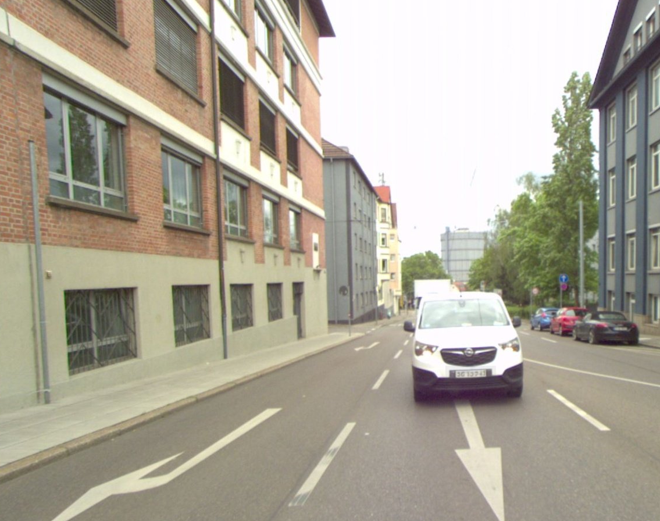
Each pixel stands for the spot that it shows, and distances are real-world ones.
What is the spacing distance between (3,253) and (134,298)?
3.60 meters

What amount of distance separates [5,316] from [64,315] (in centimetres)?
145

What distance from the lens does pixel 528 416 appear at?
7087mm

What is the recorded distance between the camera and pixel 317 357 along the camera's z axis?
18.9 m

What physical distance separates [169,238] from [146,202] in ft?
4.03

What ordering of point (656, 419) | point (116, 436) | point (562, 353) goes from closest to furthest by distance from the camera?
1. point (656, 419)
2. point (116, 436)
3. point (562, 353)

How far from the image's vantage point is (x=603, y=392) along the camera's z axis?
8.65 meters

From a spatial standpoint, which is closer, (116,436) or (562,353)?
(116,436)

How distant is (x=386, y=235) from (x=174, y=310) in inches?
2229

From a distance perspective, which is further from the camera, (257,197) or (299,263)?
(299,263)

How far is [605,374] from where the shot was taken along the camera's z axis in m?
10.8

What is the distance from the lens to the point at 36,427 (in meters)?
8.36

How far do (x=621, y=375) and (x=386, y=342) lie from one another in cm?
1504

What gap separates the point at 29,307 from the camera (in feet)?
31.3

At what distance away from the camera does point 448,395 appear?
25.4 ft

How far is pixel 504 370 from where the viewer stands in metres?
7.51

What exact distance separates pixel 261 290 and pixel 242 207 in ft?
10.1

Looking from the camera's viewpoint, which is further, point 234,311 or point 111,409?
point 234,311

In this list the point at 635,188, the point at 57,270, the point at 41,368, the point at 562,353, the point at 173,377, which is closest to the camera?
the point at 41,368

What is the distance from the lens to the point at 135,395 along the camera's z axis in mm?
11043

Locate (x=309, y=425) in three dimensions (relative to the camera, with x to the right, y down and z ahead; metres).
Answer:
(-0.25, 2.43, 7.77)

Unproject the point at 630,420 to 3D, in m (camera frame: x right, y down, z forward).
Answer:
(4.11, 2.16, 6.43)

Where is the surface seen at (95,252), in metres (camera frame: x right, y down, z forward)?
(-4.37, -0.08, 11.45)
